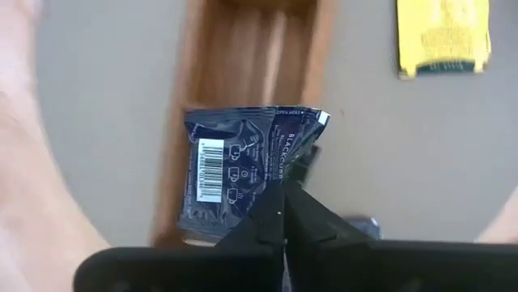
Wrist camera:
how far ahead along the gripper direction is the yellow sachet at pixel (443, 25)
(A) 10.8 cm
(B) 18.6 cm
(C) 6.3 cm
(A) 10.8 cm
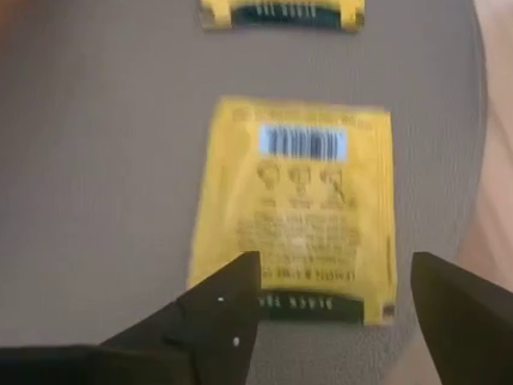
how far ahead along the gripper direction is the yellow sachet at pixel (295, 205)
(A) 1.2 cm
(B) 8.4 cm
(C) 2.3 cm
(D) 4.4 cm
(C) 2.3 cm
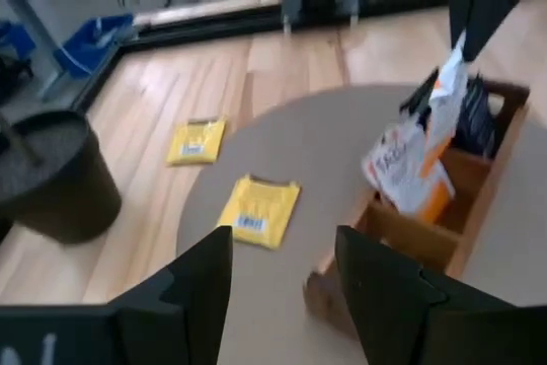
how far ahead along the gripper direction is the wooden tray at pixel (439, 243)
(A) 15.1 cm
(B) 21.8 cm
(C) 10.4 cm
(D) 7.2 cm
(C) 10.4 cm
